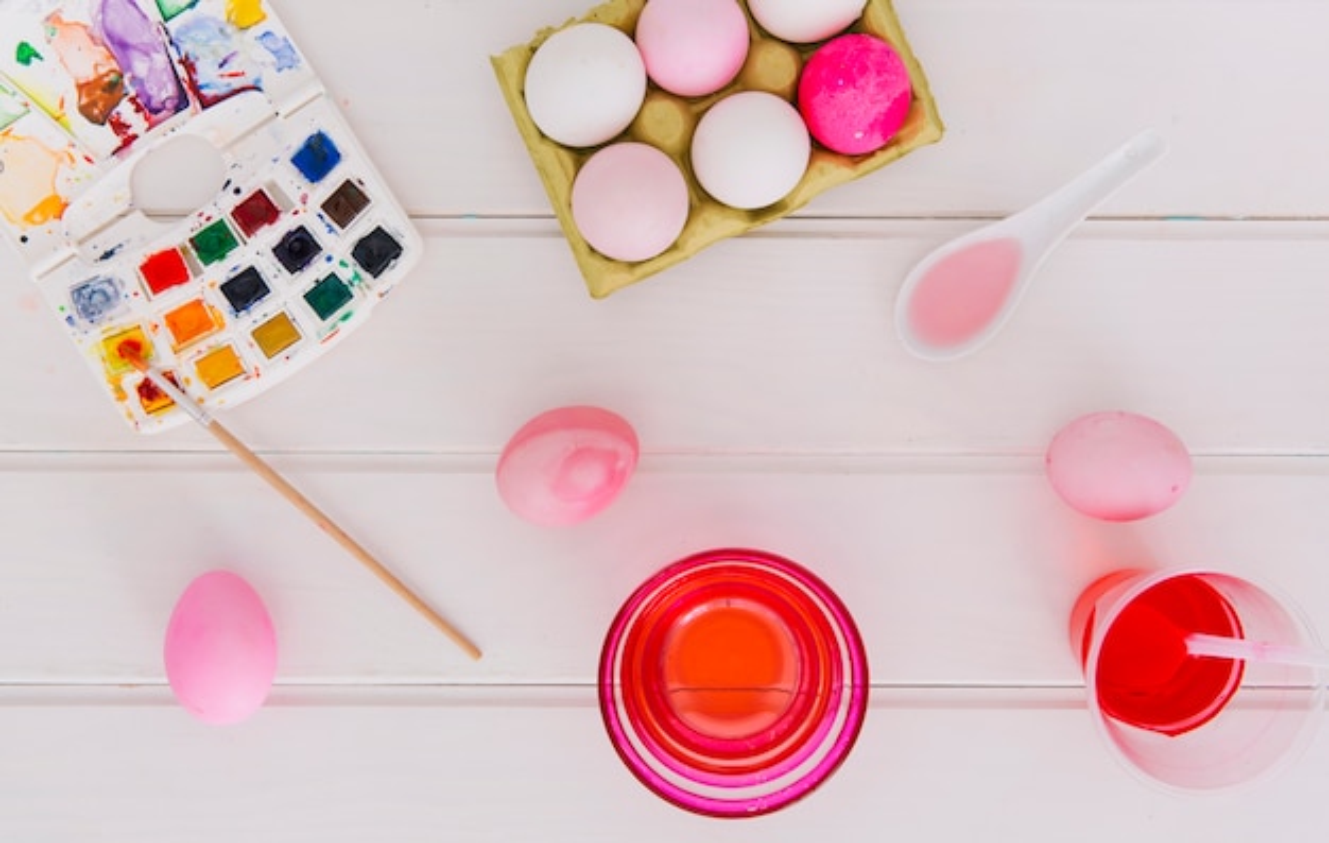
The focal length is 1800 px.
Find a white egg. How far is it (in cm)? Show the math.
Position in the image: (584, 83)
Edges: (546, 134), (625, 35)
Size in pixels = √((625 − 546)² + (134 − 35)²) = 127 px
Real size ≈ 4.5 cm
Depth = focal length × real size ÷ size in pixels = 1800 × 4.5 ÷ 127 = 63.8 cm
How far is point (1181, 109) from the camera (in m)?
0.683
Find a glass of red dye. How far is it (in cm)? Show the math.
Position in the image: (733, 682)
Edges: (610, 735), (856, 629)
Size in pixels = √((856 − 610)² + (735 − 629)²) = 268 px
Real size ≈ 9.4 cm
Depth = focal length × real size ÷ size in pixels = 1800 × 9.4 ÷ 268 = 63.1 cm
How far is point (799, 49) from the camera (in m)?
0.657
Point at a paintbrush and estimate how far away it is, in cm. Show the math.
Position in the image: (287, 489)
Edges: (122, 345), (478, 655)
Size in pixels = √((478 − 122)² + (655 − 345)²) = 472 px
Real size ≈ 17.6 cm
Depth = focal length × real size ÷ size in pixels = 1800 × 17.6 ÷ 472 = 67.1 cm
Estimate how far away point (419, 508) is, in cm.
67.9
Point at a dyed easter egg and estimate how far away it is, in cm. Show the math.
Position in the image: (219, 648)
Edges: (217, 572), (221, 723)
Size in pixels = √((221 − 217)² + (723 − 572)²) = 151 px
Real size ≈ 5.4 cm
Depth = focal length × real size ÷ size in pixels = 1800 × 5.4 ÷ 151 = 64.4 cm
